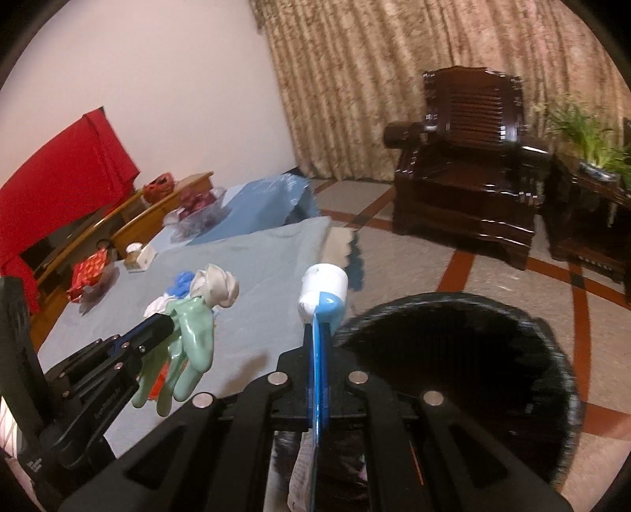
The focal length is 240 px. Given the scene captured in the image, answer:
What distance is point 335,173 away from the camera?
2348mm

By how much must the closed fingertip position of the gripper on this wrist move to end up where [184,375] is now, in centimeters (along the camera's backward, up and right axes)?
(-4.2, -5.5, -11.3)

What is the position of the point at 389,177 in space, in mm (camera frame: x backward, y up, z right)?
(-2052, 841, 677)

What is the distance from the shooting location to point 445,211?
1.06 metres

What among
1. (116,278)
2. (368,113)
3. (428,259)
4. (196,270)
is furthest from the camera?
(368,113)

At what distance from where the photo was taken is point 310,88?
1.87 meters

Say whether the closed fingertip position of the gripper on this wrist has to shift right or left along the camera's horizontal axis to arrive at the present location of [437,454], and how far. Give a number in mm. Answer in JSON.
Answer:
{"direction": "right", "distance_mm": 31}

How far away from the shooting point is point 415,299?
0.972 ft

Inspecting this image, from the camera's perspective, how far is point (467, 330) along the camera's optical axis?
0.886 ft

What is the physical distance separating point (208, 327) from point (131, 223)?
1.46 meters

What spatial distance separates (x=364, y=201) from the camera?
5.963 ft

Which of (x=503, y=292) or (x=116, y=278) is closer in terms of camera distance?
(x=116, y=278)

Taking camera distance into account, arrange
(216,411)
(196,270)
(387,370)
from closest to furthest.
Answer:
(216,411) → (387,370) → (196,270)

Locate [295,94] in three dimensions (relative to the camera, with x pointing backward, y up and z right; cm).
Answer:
(-202.6, 179.6, -20.9)

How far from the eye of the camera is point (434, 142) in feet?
4.26

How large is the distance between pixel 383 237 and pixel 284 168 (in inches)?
63.53

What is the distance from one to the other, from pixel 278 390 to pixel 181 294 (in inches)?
17.17

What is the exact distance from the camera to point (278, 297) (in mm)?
406

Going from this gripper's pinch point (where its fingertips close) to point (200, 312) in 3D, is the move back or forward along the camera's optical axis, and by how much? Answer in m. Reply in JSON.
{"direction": "forward", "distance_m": 0.048}

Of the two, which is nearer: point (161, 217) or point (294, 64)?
point (161, 217)

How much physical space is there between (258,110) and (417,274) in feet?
7.02

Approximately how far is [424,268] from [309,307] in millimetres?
1100

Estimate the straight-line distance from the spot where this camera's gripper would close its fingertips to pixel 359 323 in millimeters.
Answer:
174

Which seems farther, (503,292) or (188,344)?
(503,292)

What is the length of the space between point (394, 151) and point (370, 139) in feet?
0.81

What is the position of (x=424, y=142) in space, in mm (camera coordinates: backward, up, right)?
(-1146, 720, 616)

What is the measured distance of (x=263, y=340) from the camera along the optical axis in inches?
13.38
